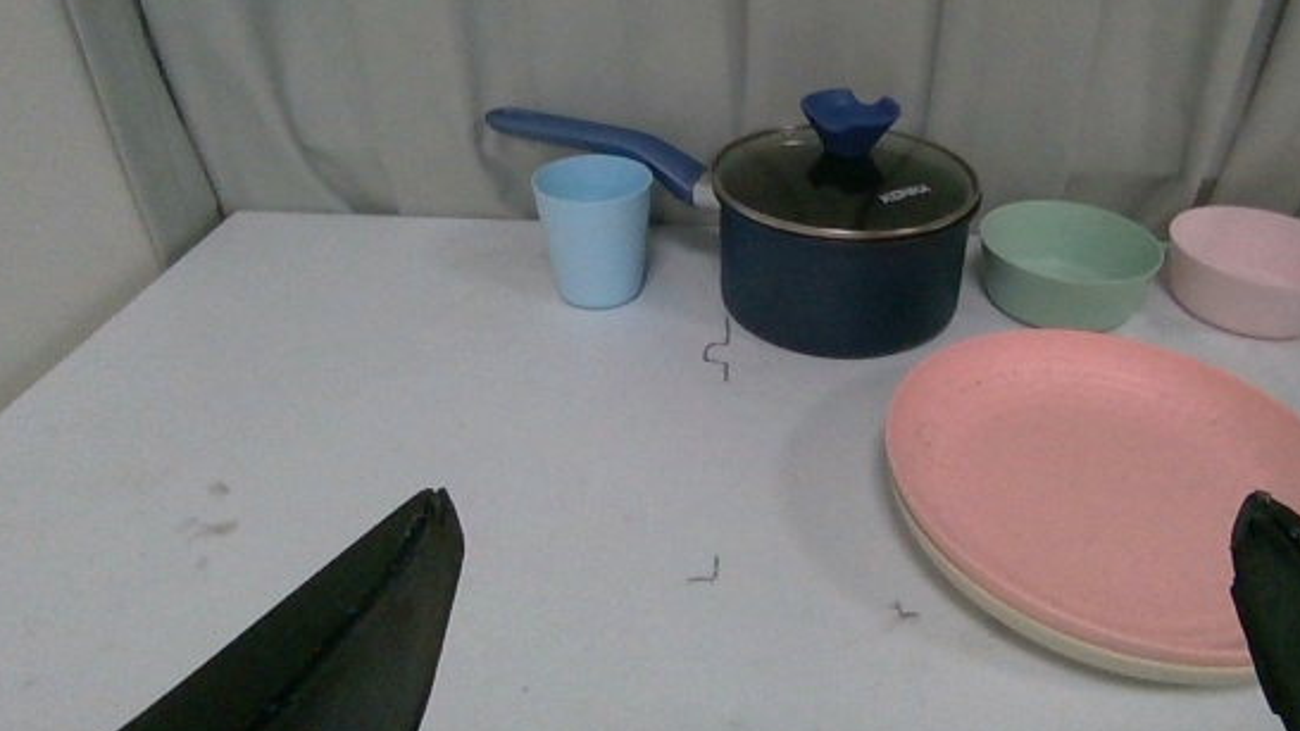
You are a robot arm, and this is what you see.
What's the distance from my viewpoint to the pale blue cup? I need it in cm.
Answer:
63.4 centimetres
real length of the pale blue cup? I need it in cm.
Answer:
10.2 centimetres
Exceeds 8 centimetres in width: the pale blue cup?
Answer:
no
what's the real distance the pink plate near column 1077, row 470 to the pale blue cup near column 589, row 196
I need it in cm.
Answer:
34.8 centimetres
